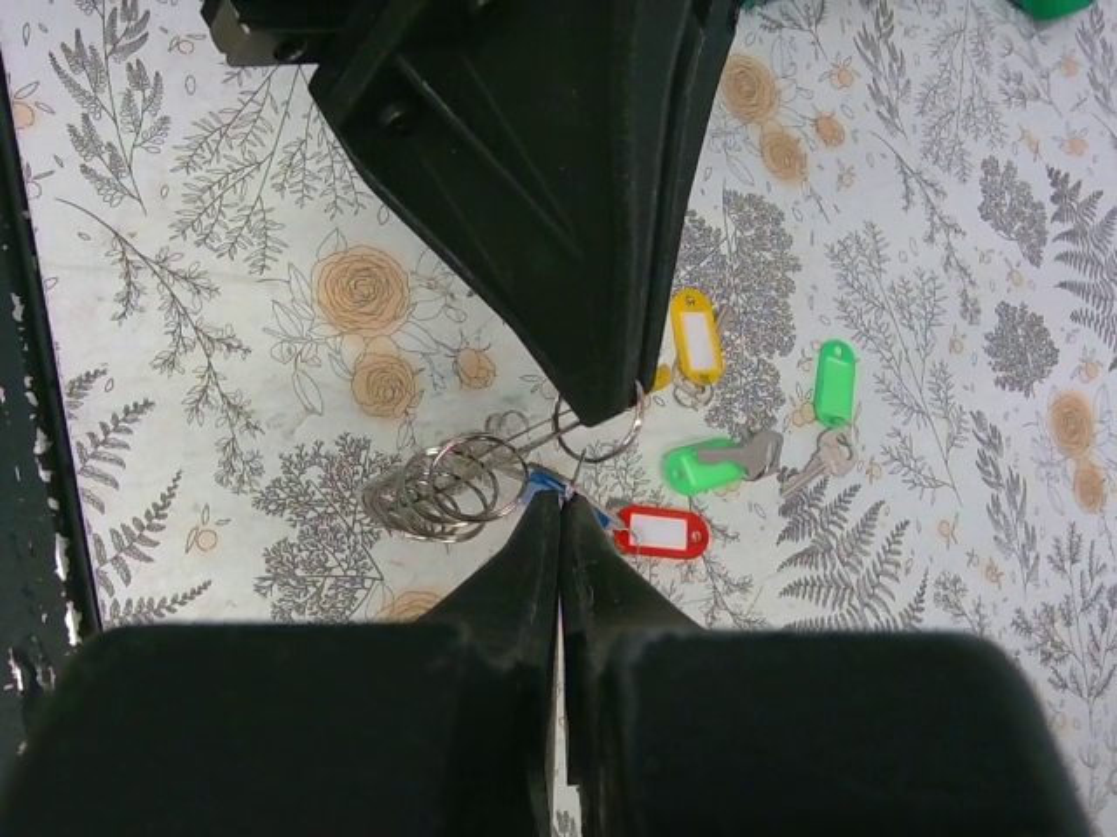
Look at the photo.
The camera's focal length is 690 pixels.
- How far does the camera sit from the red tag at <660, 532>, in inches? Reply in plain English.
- Measured from the camera, the red tag at <660, 532> is 12 inches away.
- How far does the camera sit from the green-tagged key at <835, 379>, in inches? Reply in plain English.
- Measured from the camera, the green-tagged key at <835, 379> is 14 inches away.
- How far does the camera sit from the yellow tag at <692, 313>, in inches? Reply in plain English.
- Measured from the camera, the yellow tag at <692, 313> is 13 inches away.
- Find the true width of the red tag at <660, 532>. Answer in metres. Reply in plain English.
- A grasp on the red tag at <660, 532> requires a jaw opening of about 0.02 metres.
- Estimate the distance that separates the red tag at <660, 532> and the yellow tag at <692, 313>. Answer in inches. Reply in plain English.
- As the crow flies, the red tag at <660, 532> to the yellow tag at <692, 313> is 4 inches.
